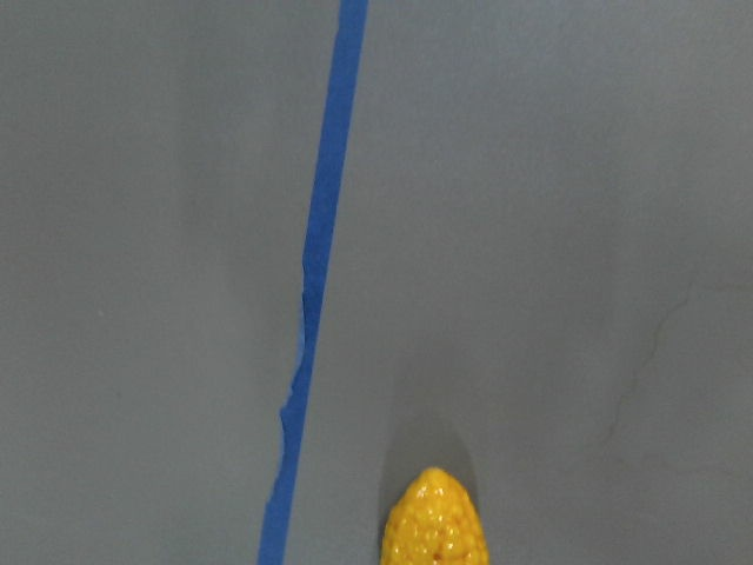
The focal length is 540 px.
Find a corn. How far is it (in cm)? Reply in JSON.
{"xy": [432, 529], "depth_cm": 18.1}
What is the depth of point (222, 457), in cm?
21.2
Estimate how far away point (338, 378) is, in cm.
20.7
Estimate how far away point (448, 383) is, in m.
0.206
